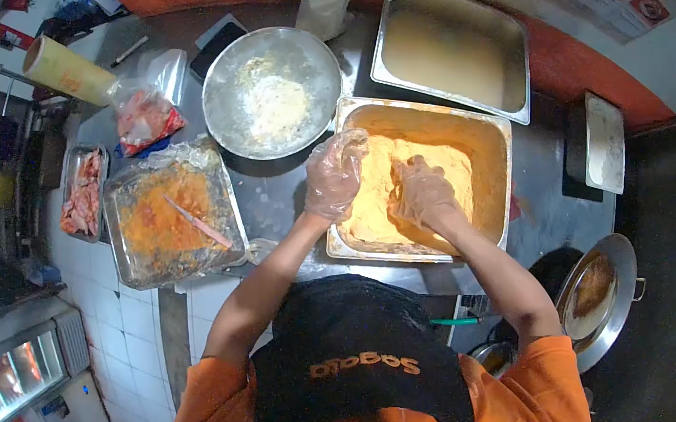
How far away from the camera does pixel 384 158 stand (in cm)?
59.0

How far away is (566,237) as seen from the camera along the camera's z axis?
83.6cm

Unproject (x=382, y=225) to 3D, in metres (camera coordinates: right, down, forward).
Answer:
(0.088, 0.030, 0.573)

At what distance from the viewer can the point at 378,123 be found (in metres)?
0.571

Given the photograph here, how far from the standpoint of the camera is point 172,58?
543 millimetres

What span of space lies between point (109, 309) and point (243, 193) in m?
1.736

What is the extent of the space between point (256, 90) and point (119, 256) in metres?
0.533

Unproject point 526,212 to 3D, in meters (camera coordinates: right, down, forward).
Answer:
(0.642, 0.012, 0.839)

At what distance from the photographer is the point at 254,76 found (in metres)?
0.567

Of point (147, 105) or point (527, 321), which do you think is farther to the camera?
point (147, 105)

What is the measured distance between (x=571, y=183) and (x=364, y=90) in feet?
2.829

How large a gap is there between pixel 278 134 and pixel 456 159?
0.390m

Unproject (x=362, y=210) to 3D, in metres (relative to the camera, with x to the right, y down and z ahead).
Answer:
(0.050, 0.000, 0.589)

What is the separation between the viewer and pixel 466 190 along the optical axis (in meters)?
0.586

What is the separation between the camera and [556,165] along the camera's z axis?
829 mm

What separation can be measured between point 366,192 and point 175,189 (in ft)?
1.429

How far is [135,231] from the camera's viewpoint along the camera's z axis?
589mm

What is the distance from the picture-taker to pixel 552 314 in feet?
1.063

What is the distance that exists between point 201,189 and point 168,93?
24.9 centimetres
